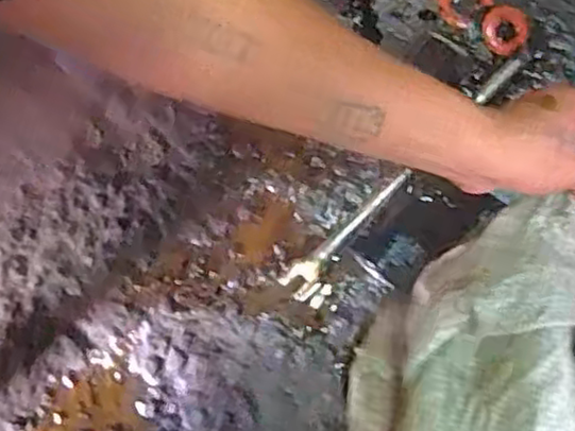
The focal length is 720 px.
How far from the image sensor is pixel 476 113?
1.313ft

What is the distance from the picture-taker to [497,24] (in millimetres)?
708

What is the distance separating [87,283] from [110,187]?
0.09 meters

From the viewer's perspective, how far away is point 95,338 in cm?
72.8

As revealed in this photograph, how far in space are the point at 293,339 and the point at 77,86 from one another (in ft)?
1.10

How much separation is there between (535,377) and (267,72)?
0.861 ft

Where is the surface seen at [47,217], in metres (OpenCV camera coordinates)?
(-0.234, -0.002, 0.738)

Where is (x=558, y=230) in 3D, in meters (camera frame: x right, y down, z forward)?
(0.178, 0.010, 0.469)

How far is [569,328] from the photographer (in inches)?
18.08

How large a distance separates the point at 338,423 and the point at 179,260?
0.21m

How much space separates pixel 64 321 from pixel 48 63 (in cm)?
25.7

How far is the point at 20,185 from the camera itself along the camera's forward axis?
2.441 ft

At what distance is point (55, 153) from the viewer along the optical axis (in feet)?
2.44

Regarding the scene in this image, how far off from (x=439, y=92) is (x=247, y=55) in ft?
0.39

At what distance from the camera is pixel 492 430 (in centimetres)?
48.0

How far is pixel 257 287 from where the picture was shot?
71.5 centimetres

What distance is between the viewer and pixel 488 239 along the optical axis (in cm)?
49.0

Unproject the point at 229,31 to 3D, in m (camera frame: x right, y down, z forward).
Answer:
(-0.027, -0.086, 0.330)
